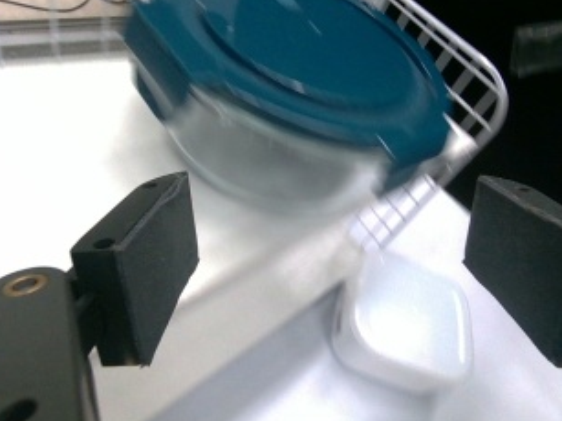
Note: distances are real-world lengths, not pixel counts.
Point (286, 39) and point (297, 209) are 7.9 centimetres apart.
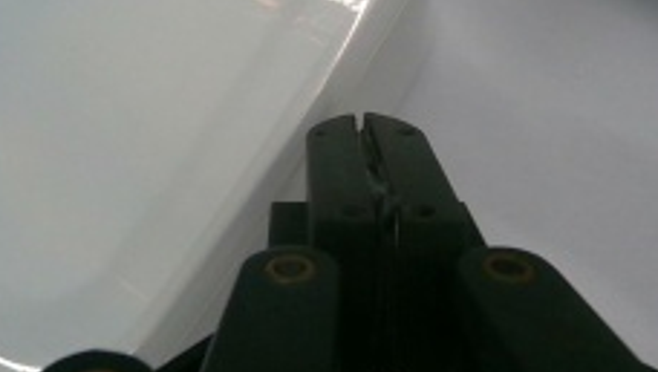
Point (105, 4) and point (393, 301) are 9.0 centimetres apart.
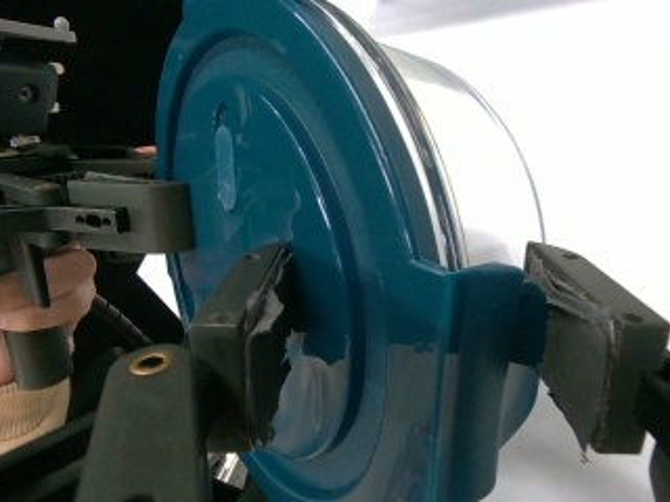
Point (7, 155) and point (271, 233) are 15.6 centimetres apart.
